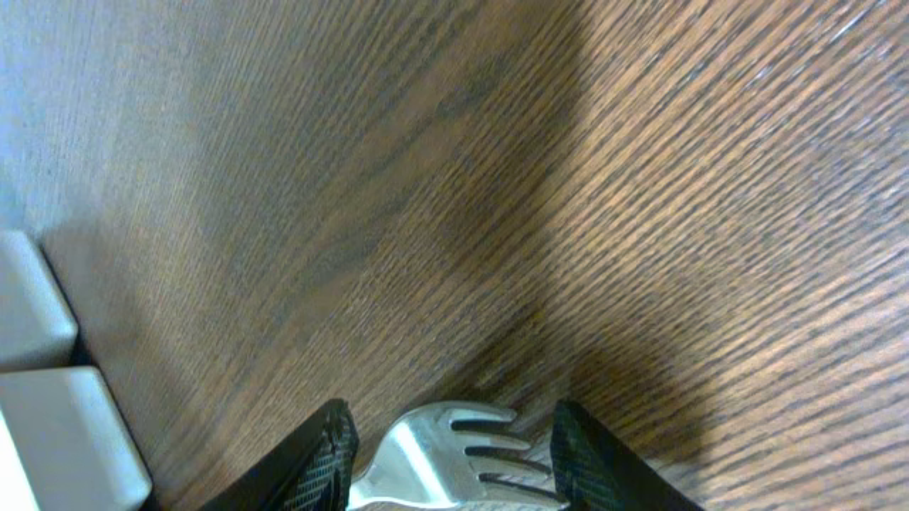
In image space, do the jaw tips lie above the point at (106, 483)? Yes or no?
Yes
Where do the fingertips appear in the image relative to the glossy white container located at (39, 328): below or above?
Below
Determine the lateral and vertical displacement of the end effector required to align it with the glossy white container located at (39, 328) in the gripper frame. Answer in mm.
227 left, 70 down
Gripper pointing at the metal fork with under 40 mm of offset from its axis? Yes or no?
Yes
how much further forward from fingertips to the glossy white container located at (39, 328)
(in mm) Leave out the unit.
137
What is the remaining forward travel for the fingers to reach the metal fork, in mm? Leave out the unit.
6
